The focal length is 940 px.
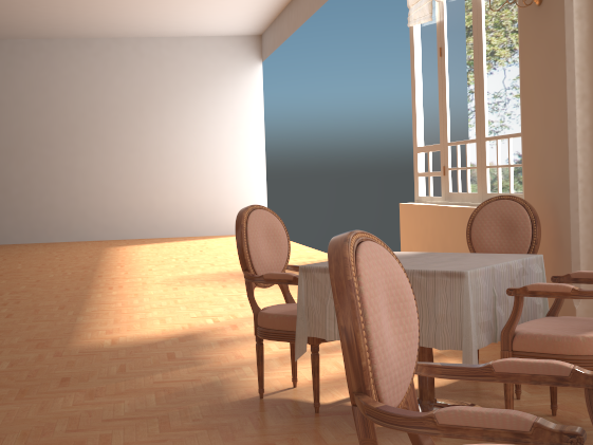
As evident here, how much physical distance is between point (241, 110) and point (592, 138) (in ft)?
47.5

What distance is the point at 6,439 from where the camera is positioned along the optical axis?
3.89 meters

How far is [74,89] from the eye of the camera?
18.2 metres

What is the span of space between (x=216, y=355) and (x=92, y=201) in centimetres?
1318

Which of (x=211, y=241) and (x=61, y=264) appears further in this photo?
(x=211, y=241)

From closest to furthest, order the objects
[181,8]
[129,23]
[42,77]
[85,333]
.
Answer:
[85,333], [181,8], [129,23], [42,77]

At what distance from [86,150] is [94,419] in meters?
14.6

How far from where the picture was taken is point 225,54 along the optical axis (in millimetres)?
18676

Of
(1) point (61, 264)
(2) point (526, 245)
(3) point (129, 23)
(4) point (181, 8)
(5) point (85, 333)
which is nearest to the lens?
(2) point (526, 245)

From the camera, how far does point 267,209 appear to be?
15.5 ft

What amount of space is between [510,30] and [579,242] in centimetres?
237

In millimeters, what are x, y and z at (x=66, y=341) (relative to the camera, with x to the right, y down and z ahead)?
(-1572, 815, 6327)

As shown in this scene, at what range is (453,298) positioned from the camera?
3.63m

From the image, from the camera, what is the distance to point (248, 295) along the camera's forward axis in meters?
4.53

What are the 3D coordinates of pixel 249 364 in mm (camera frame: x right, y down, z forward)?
(-269, 813, 5393)

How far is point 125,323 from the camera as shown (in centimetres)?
709

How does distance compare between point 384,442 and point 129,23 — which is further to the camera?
point 129,23

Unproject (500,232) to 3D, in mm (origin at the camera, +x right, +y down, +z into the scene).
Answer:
(1037, 47, 4859)

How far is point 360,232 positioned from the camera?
204cm

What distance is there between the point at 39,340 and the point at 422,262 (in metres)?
3.39

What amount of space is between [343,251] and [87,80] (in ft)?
56.0

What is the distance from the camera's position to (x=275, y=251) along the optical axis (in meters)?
4.67

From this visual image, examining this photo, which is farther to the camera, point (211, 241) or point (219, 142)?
point (219, 142)
